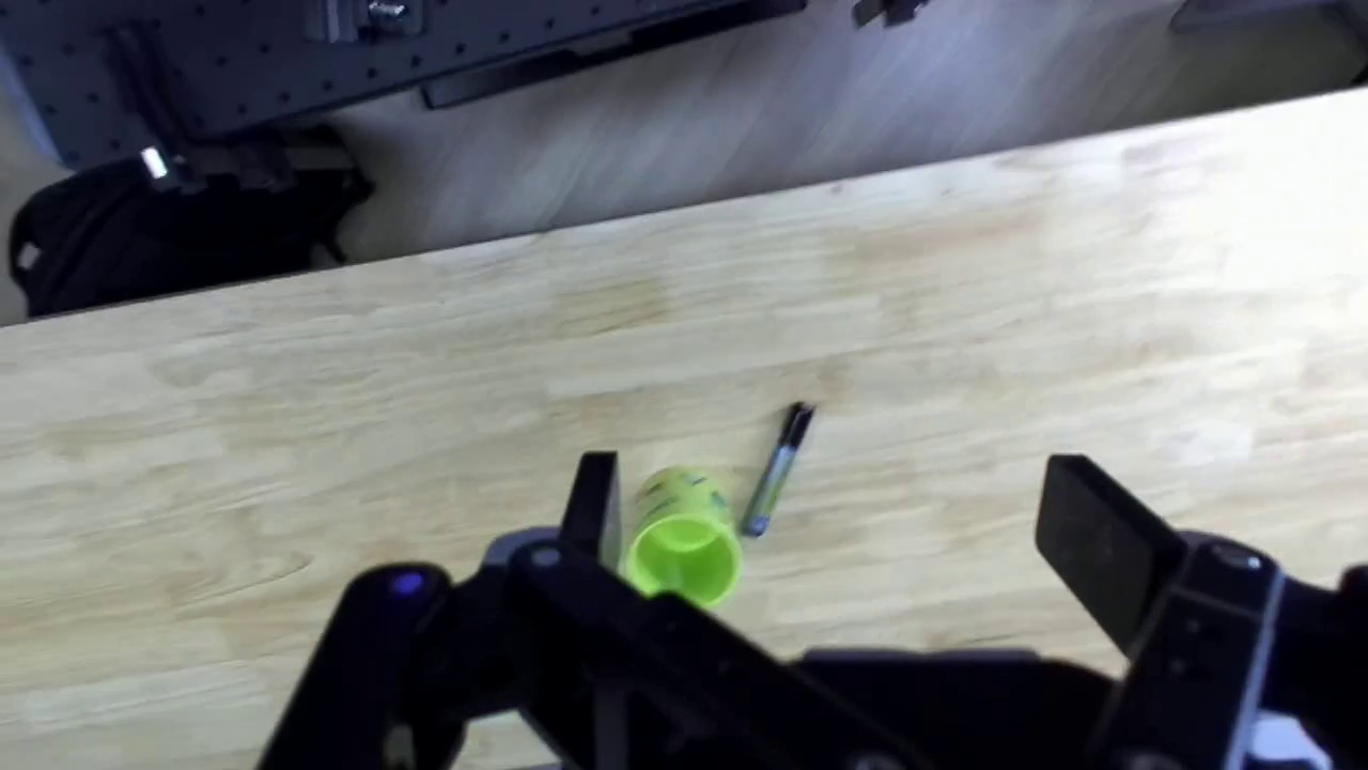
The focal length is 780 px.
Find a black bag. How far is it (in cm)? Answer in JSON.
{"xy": [193, 218], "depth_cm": 92.0}
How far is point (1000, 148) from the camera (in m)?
1.293
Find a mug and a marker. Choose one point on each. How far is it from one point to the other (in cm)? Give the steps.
Mug: pixel (684, 557), depth ≈ 67.9 cm
Marker: pixel (776, 472), depth ≈ 66.7 cm
Difference in the image plane ≈ 10.9 cm
Depth difference = 67.9 - 66.7 = 1.2 cm
Straight-line distance = √(difference in the image plane² + depth difference²) = √(10.9² + 1.2²) = 11.0 cm
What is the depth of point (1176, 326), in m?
0.639
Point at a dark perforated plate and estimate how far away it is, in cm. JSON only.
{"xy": [247, 64], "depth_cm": 49.8}
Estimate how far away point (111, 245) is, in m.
0.881
